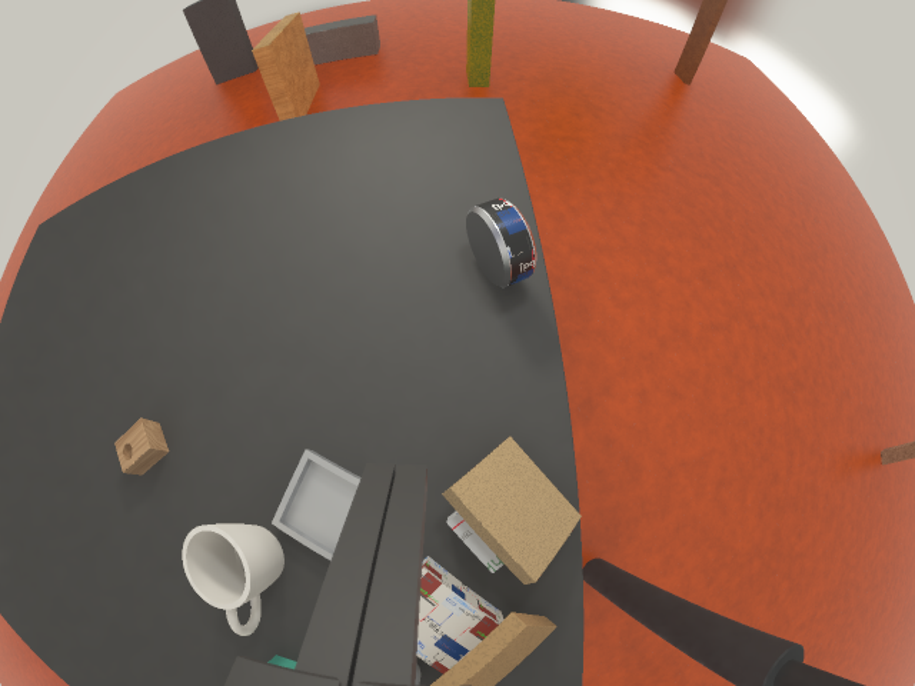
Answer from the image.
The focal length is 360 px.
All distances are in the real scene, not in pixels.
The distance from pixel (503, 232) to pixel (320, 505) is 0.293 meters.
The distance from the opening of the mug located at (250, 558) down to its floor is 0.071 meters.
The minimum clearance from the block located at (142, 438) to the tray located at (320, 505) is 0.165 meters.
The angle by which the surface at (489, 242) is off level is 89 degrees.
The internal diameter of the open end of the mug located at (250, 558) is 0.064 meters.
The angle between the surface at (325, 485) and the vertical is 90 degrees.
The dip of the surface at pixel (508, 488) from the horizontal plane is 34 degrees.
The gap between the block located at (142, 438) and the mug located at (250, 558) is 0.124 meters.
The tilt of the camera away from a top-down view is 21 degrees.
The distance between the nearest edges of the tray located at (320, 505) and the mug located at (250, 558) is 0.013 meters.
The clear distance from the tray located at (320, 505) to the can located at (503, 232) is 0.218 meters.
